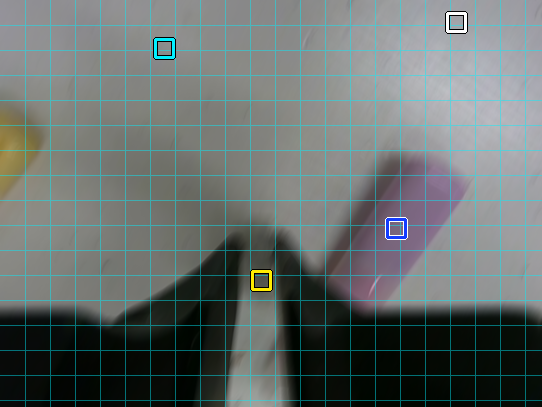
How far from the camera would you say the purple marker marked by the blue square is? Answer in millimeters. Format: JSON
{"value_mm": 137}

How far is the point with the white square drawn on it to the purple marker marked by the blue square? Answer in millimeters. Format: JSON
{"value_mm": 75}

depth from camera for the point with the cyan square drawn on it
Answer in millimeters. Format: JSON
{"value_mm": 133}

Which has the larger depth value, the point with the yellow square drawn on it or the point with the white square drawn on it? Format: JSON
{"value": "point with the yellow square drawn on it"}

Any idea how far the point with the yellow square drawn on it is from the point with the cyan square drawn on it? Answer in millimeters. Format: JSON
{"value_mm": 98}

